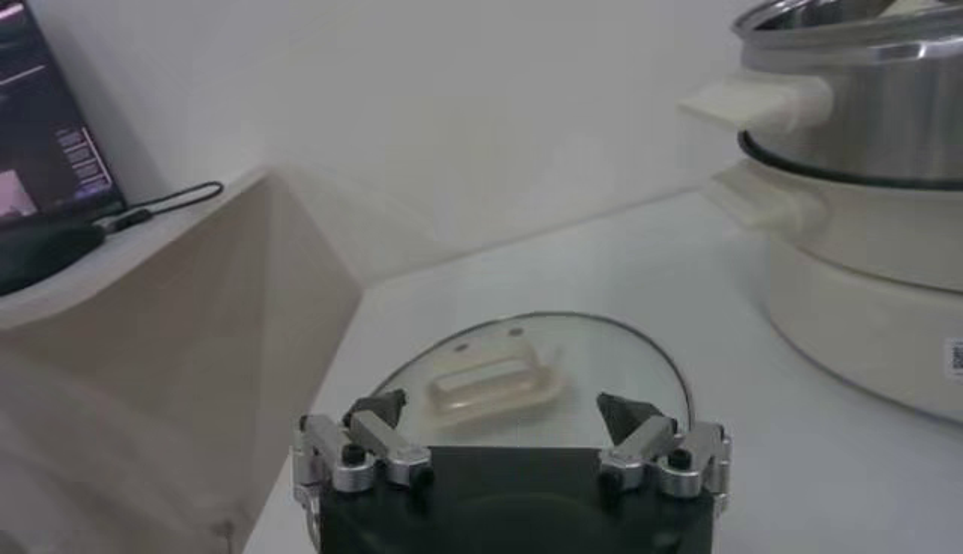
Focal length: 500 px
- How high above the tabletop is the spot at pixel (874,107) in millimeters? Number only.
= 183
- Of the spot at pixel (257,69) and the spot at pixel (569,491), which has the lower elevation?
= spot at pixel (569,491)
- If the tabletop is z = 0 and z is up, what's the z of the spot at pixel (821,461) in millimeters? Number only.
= 0
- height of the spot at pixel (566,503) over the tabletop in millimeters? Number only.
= 172
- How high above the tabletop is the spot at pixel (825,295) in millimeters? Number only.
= 66
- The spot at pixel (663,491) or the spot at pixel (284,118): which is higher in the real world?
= spot at pixel (284,118)
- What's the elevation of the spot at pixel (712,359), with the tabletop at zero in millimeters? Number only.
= 0
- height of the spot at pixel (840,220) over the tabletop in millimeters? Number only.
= 122
